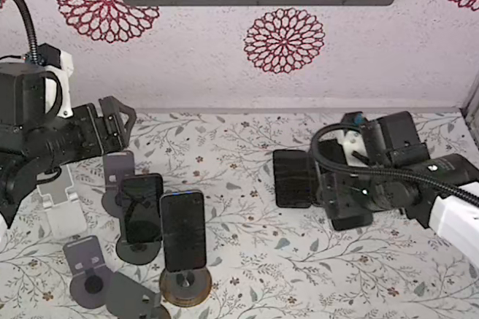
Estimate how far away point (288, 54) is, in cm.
118.2
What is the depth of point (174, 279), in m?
0.960
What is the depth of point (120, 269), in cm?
99.0
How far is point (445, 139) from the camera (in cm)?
119.3
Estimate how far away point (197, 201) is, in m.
0.862
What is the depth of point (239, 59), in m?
1.186
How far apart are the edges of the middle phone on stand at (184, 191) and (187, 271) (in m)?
0.143
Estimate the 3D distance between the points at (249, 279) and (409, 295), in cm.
28.3
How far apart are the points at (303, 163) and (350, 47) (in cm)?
27.1
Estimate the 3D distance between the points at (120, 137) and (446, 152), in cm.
81.4
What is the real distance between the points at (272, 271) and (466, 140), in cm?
56.0
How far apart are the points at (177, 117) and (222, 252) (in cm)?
36.1
